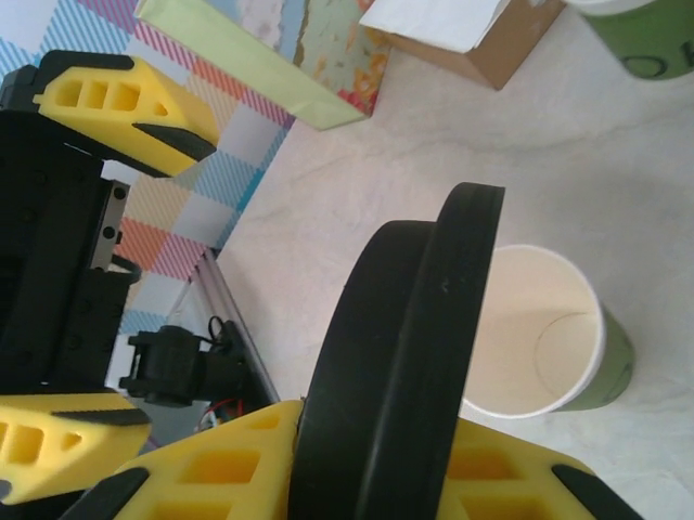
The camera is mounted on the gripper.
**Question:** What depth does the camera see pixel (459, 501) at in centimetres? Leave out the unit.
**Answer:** 5.6

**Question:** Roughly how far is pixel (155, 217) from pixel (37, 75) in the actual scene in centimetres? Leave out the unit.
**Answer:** 61.5

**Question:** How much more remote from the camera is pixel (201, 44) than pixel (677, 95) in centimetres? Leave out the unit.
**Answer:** 18.9

